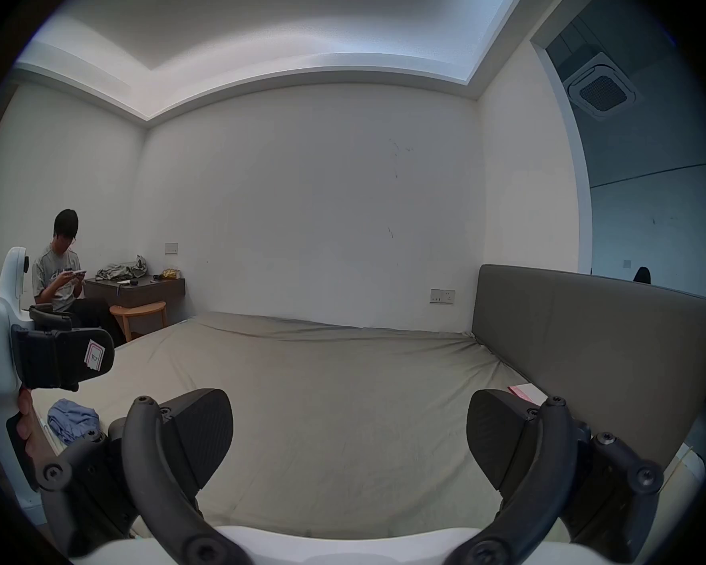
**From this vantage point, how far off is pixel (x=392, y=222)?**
approximately 56.3 in

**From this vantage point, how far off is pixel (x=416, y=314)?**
approximately 58.6 in

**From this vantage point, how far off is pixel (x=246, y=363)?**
approximately 34.9 in

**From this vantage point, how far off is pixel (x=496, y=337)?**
approximately 43.6 in

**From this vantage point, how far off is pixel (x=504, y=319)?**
approximately 41.4 in

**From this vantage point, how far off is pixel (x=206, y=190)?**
approximately 57.8 in

